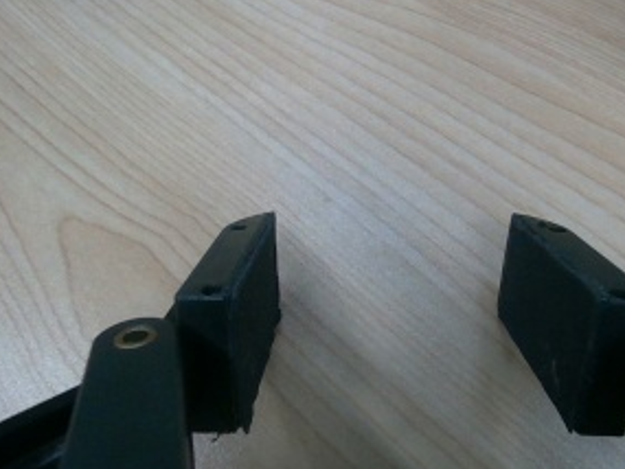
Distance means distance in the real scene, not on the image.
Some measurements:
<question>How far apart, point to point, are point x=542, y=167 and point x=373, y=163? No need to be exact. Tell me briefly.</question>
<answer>The estimated distance from point x=373, y=163 to point x=542, y=167 is 0.05 m.</answer>
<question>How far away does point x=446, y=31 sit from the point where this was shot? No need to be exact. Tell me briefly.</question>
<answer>Point x=446, y=31 sits 0.15 m from the camera.</answer>
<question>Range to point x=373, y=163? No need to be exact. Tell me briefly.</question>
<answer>Point x=373, y=163 appears at a camera distance of 0.13 m.</answer>
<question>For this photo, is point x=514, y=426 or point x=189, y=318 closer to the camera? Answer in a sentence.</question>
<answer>Weighing point x=514, y=426 against point x=189, y=318 for camera distance, the nearer is point x=189, y=318.</answer>
